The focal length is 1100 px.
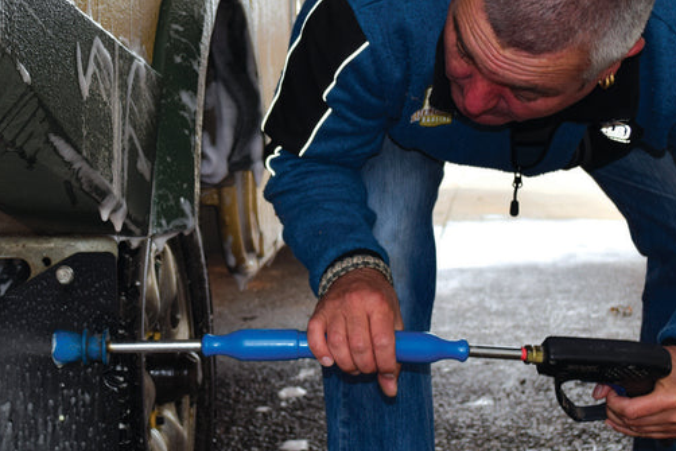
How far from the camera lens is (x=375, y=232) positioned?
1973 millimetres

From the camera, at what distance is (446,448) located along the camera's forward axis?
3049mm

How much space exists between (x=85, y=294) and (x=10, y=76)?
23.3 inches

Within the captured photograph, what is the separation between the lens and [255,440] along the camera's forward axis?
3089mm

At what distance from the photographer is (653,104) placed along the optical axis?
1759 mm

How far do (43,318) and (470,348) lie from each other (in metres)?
0.66

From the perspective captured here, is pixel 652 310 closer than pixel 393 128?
No

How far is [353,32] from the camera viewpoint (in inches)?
67.3

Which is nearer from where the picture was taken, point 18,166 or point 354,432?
point 18,166

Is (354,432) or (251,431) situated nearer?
(354,432)

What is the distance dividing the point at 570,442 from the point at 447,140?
142cm

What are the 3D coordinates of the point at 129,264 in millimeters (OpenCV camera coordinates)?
(-322, 61, 1682)

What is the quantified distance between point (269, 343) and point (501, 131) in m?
0.58

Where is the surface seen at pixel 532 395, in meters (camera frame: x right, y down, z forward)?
(0.59, 0.52, 3.48)

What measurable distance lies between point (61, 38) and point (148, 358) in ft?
2.99

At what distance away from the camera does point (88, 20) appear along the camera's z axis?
1.39 meters

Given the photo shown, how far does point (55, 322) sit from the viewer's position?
169 cm

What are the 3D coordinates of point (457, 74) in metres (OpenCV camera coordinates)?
(0.17, -0.22, 1.62)

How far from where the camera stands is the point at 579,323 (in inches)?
171

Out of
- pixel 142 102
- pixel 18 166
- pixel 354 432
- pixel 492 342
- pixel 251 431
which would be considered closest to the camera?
pixel 18 166

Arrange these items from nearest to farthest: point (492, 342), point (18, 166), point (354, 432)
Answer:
point (18, 166) → point (354, 432) → point (492, 342)

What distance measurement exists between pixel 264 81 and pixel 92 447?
1598 millimetres

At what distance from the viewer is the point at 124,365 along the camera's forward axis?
5.65 ft
